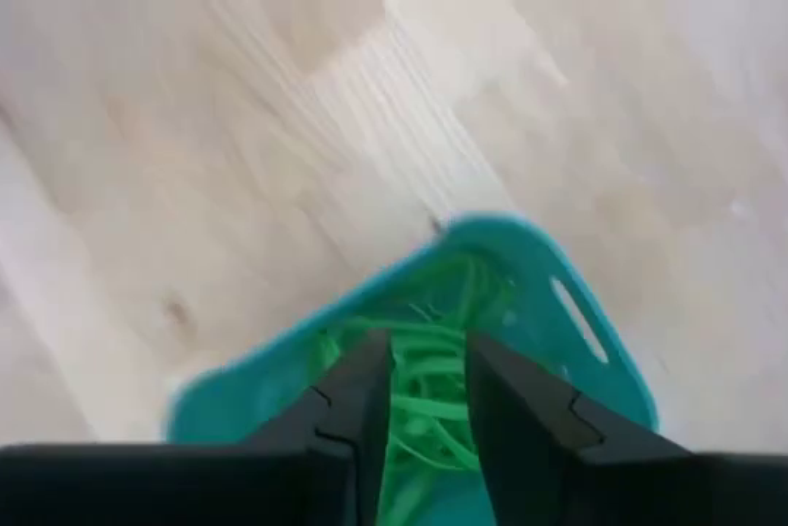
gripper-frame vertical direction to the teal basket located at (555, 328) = Down
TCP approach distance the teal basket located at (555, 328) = 2.9 inches
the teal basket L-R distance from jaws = Right: 2.3 inches
